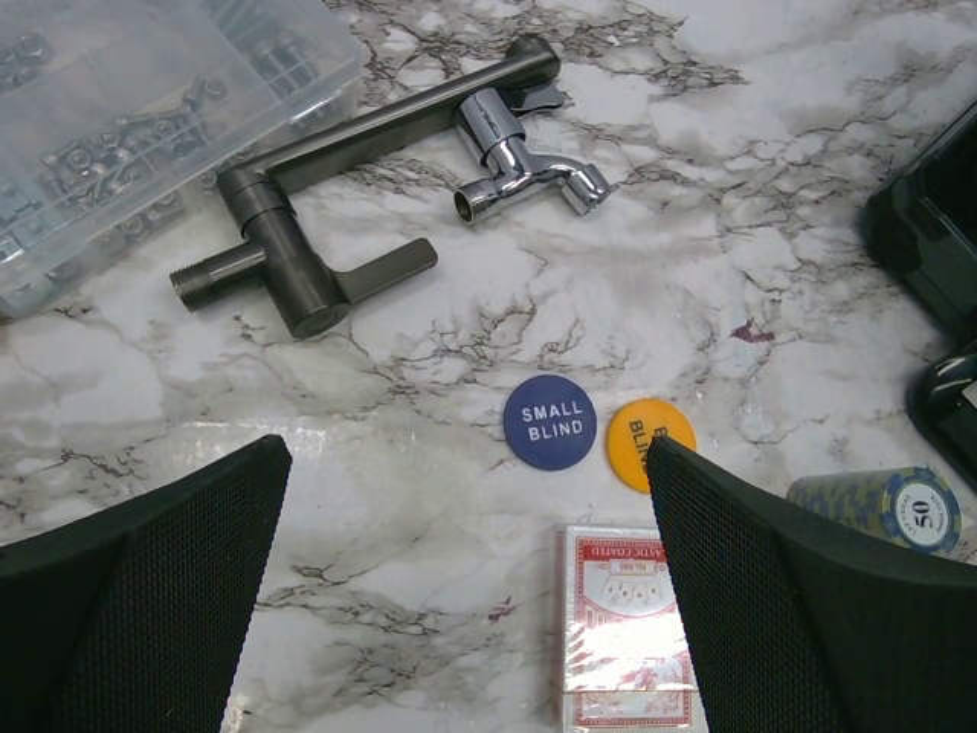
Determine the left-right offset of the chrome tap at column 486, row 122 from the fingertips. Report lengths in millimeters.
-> 3 millimeters right.
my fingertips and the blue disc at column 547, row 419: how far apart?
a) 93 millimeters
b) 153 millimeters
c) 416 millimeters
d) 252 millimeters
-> b) 153 millimeters
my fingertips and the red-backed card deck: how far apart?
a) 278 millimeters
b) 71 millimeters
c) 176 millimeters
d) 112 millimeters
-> c) 176 millimeters
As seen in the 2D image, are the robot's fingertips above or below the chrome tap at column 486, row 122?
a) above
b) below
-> b) below
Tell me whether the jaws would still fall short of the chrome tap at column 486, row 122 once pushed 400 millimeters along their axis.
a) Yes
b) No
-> b) No
